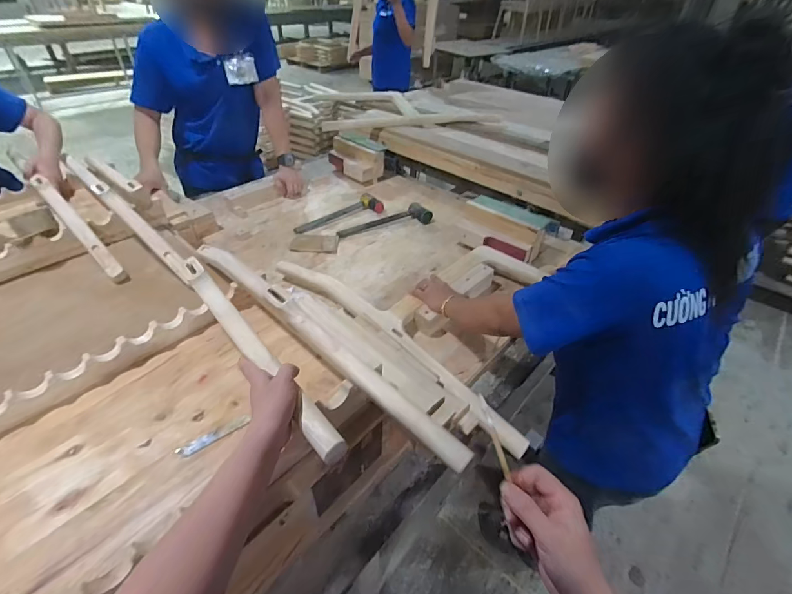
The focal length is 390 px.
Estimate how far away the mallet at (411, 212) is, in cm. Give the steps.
Opposite edges: (336, 232), (433, 216)
Physical span ~ 33.7 cm
Apparent span = sqrt((433 - 336)**2 + (232 - 216)**2) = 98 px
Distance from the camera = focal length * physical span / apparent span = 390 * 33.7 / 98 = 134.1 cm
